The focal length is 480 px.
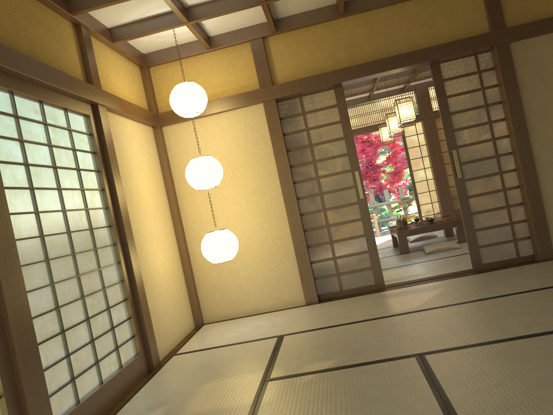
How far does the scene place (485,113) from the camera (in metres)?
5.03

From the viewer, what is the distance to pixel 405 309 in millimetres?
4103

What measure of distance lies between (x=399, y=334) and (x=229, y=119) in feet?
9.55

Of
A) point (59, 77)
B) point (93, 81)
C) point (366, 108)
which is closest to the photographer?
point (59, 77)

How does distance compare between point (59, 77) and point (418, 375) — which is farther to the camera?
point (59, 77)

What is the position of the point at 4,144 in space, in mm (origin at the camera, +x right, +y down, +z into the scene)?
(-1575, -364, 2768)

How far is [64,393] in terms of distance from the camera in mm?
2835

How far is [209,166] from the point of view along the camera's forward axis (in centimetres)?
443

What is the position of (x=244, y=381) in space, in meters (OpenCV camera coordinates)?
(-0.21, 1.16, 3.19)

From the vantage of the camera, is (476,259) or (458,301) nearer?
(458,301)

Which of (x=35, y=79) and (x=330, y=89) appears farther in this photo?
(x=330, y=89)

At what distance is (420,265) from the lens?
19.7ft

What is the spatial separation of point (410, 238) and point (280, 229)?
395 centimetres

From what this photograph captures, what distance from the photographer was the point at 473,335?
315 cm

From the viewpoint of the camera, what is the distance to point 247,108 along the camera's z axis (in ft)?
17.0

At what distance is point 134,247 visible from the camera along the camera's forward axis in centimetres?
403

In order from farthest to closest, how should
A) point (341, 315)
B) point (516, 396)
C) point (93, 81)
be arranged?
point (341, 315)
point (93, 81)
point (516, 396)

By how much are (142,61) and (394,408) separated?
14.0ft

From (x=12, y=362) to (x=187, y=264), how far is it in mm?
2827

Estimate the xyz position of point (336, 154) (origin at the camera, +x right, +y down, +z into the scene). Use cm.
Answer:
(65, -58, 522)

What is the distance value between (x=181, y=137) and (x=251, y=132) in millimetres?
787

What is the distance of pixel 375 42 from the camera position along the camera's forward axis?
197 inches

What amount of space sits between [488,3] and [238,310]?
410 centimetres
